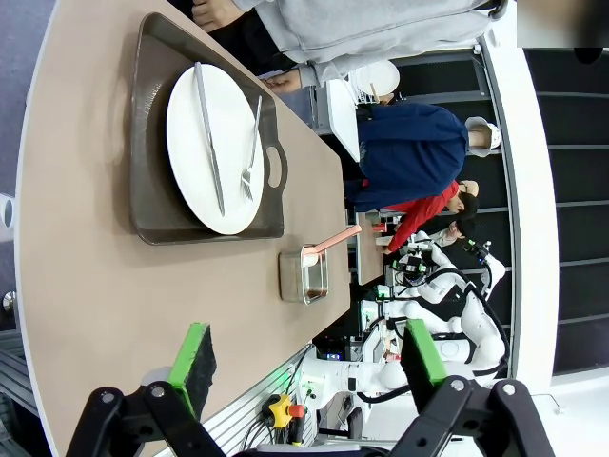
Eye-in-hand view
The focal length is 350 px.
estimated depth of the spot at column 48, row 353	230 mm
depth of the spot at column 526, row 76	3414 mm
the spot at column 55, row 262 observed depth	251 mm
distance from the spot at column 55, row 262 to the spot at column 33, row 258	24 mm
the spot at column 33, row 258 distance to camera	229 mm
